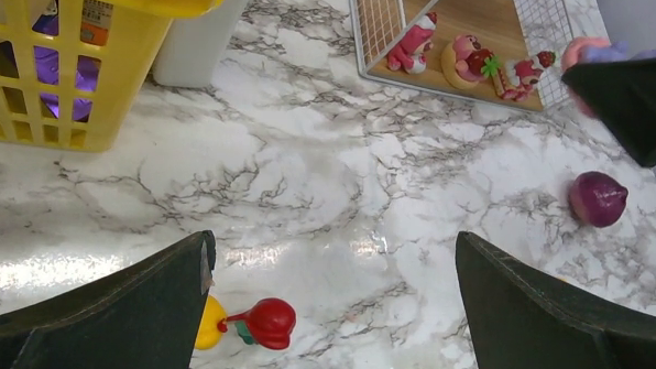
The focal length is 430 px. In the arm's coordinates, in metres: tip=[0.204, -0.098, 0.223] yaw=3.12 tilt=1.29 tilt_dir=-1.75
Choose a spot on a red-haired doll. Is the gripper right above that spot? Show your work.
Red-haired doll: pixel (266, 322)
Spot straight below the gripper: (205, 303)
Gap right in the picture ≈ 0.033 m
Gap up in the picture ≈ -0.015 m
Picture right, in the arm's axes = (cos(yaw), sin(yaw)) = (cos(3.12), sin(3.12)) = (-1.000, 0.022)
Picture up, in the arm's axes = (-sin(yaw), cos(yaw)) = (-0.022, -1.000)
Move = gap right * picture right + gap up * picture up = 0.033 * (-1.000, 0.022) + (-0.015) * (-0.022, -1.000) = (-0.033, 0.016) m
Goal = tip + move = (0.204, -0.098) + (-0.033, 0.016) = (0.171, -0.082) m
Distance to move = sqrt((-0.033)^2 + 0.016^2) = 0.037 m
Lined up (within 0.02 m)? 0.037 >= 0.02, so no
